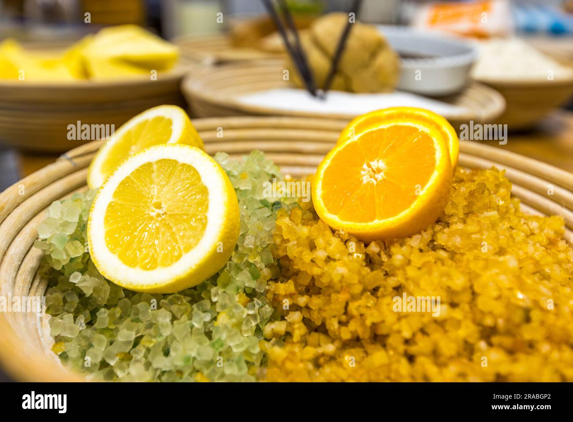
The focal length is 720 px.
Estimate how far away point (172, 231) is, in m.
0.316
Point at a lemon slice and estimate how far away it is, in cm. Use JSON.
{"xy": [163, 221], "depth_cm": 31.9}
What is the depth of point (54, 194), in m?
0.359
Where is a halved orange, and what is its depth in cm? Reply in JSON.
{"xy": [384, 181], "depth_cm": 32.8}
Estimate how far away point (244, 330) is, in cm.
30.9
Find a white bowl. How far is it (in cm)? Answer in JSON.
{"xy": [431, 59], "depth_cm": 66.8}
